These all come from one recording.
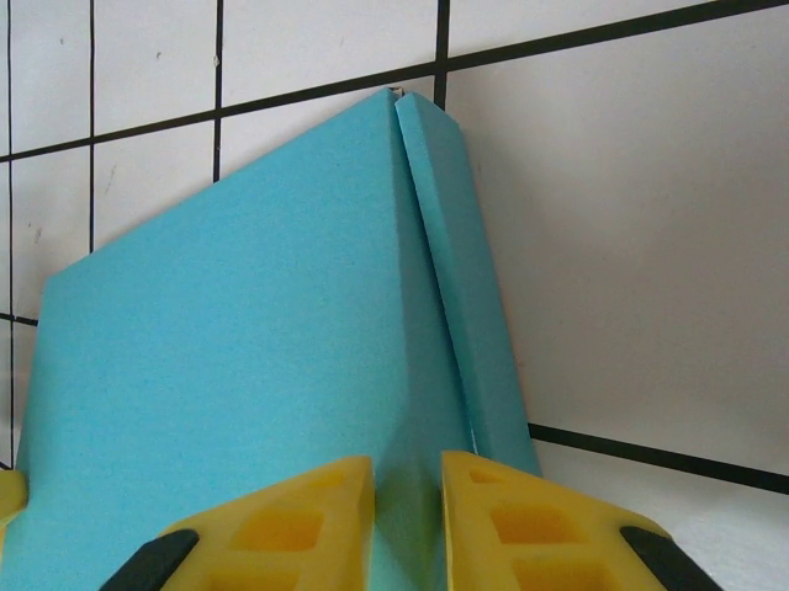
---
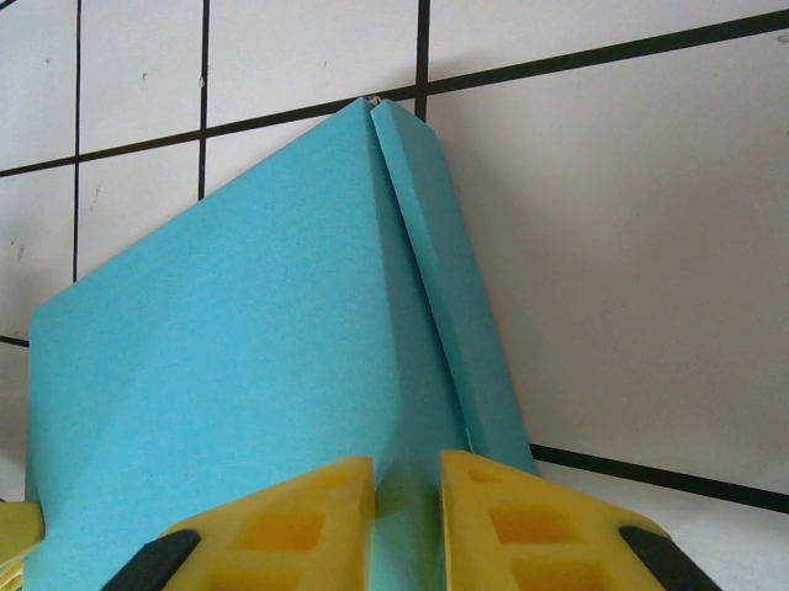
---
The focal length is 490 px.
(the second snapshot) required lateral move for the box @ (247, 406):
Left.
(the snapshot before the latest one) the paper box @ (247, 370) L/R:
Left.
